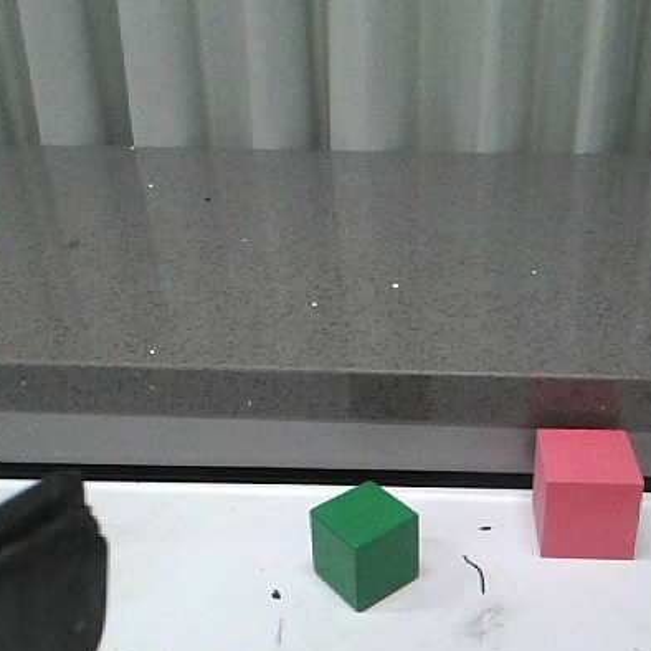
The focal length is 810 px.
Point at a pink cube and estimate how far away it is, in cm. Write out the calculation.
Position in the image: (585, 478)
Opposite edges: (589, 430), (589, 557)
Apparent size = 557 - 430 = 127 px
True size ≈ 8.1 cm
Distance from the camera = focal length · true size / apparent size = 810 · 8.1 / 127 = 51.7 cm
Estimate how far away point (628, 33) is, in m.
1.041
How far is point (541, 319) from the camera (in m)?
0.620
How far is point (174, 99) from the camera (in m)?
1.101
